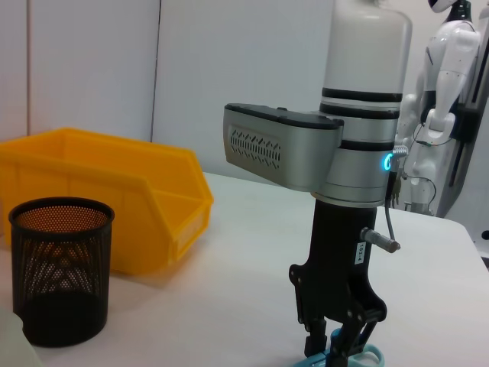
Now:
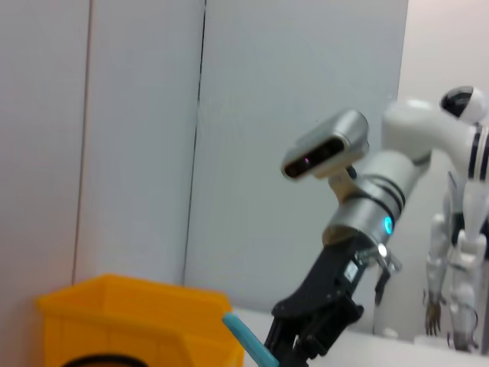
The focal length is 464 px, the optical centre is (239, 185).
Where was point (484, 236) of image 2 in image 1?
[453, 115]
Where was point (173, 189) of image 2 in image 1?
[136, 43]
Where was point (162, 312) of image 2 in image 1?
[127, 166]
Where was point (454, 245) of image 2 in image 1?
[422, 122]
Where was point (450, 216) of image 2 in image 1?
[422, 95]
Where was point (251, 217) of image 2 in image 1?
[222, 79]
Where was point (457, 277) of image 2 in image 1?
[421, 154]
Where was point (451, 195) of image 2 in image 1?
[426, 72]
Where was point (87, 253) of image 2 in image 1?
[42, 102]
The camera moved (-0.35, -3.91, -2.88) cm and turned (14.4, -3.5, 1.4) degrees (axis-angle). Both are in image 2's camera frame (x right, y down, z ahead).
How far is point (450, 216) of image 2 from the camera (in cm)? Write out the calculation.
In image 1: (422, 95)
Lens distortion: small
With the camera's turn undone = (422, 95) rotated by (-14.4, 3.5, -1.4) degrees = (451, 207)
Disparity in y = 207 - 216 = -9 px, too small to triangulate
Depth by eye ≈ 207.2 cm
